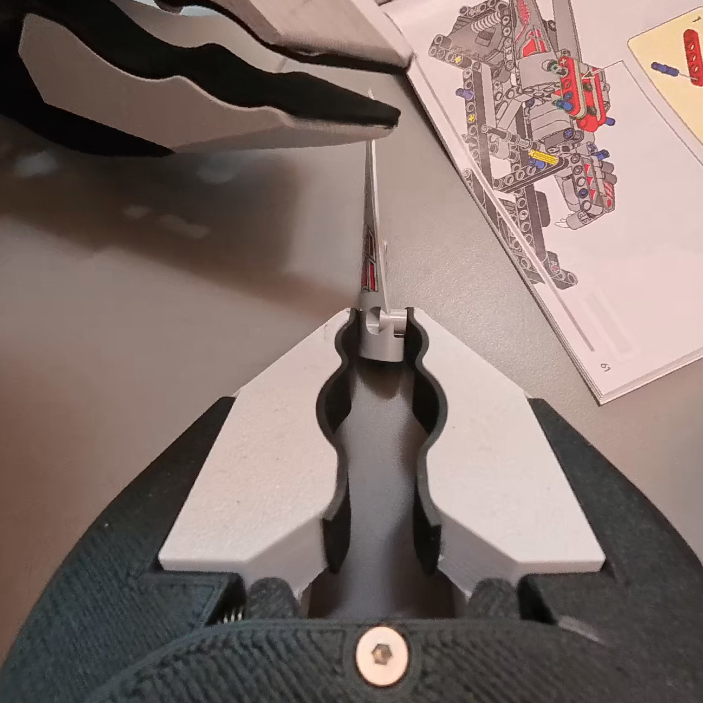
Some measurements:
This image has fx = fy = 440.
Operator: What depth does the camera see the point at column 5, row 339 at in cm? Return JSON.
Robot: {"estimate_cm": 17.8}
Operator: Give me the depth of the point at column 505, row 570. Answer in cm. Return JSON.
Robot: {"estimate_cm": 6.2}
Operator: how far is it the point at column 5, row 339 to the point at column 505, row 570
Answer in cm. Return JSON.
Robot: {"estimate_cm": 19.5}
Operator: Give the depth of the point at column 434, row 302 relative to the camera. Answer in cm. Return JSON.
Robot: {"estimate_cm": 15.6}
Operator: Give me the difference in range between the point at column 697, row 253 and the point at column 304, row 60, the first being farther. Answer in cm. Return JSON.
Robot: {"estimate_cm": 5.1}
Operator: What's the distance to the point at column 293, row 486 from the camera position in cm? Return JSON.
Robot: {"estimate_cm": 7.5}
Operator: I need to know if the point at column 173, row 29 is closer than 45 cm to the camera. Return JSON.
Robot: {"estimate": true}
